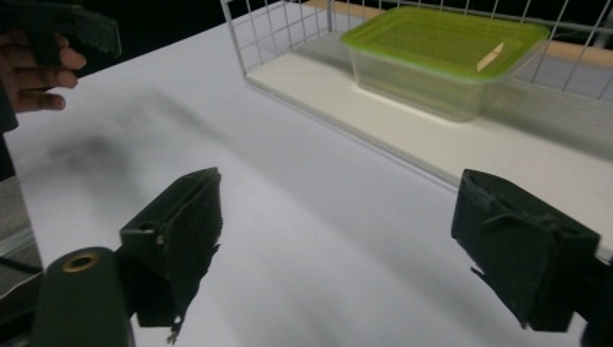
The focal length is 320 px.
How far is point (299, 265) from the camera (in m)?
0.207
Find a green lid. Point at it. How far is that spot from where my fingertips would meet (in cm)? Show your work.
Where the fingertips would meet: pixel (330, 191), depth ≈ 11.2 cm
Green lid: pixel (467, 46), depth ≈ 30.0 cm
Ahead = object depth - fingertip depth = 30.0 - 11.2 = 18.8 cm
Right of the fingertips ≈ 14.6 cm
Down from the fingertips ≈ -12.8 cm
Distance = √(ahead² + right² + down²) = √(18.8² + 14.6² + (-12.8)²) = 27.0 cm
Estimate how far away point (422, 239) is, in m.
0.209
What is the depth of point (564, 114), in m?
0.257
